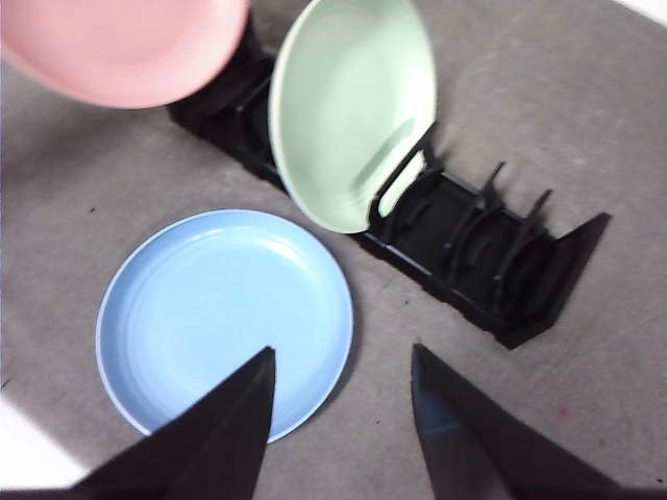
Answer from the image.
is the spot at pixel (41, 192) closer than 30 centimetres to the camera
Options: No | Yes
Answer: No
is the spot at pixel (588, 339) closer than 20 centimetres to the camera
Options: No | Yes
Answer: No
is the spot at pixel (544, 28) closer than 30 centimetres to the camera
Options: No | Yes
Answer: No
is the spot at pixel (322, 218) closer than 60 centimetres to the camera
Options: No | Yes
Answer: Yes
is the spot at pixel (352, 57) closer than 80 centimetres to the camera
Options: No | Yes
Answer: Yes
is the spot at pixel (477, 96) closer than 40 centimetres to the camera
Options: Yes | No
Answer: No
